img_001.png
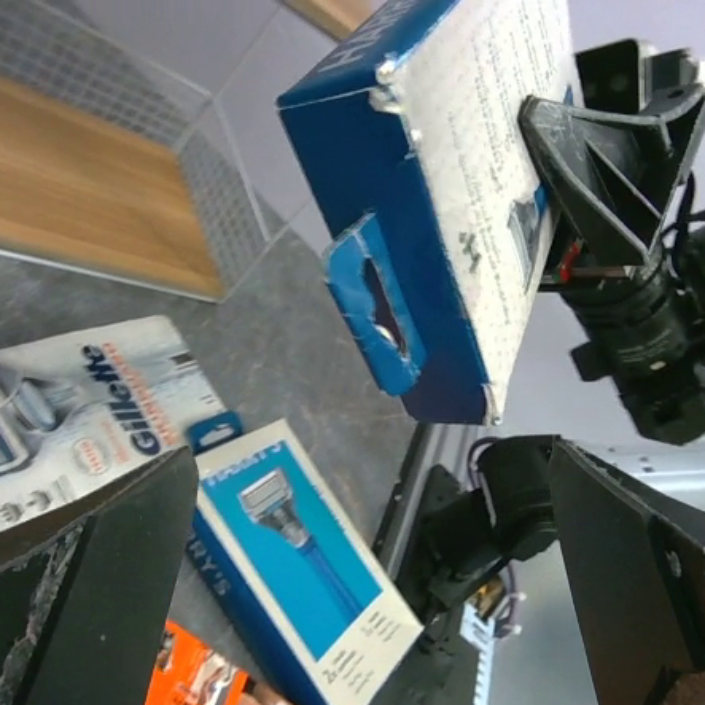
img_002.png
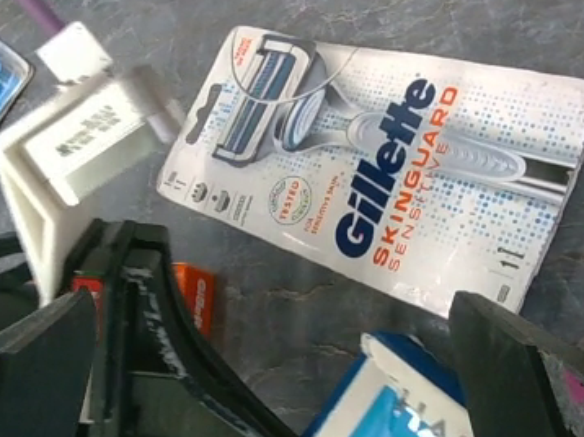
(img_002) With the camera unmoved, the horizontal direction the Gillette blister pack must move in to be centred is left.
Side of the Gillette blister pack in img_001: left.
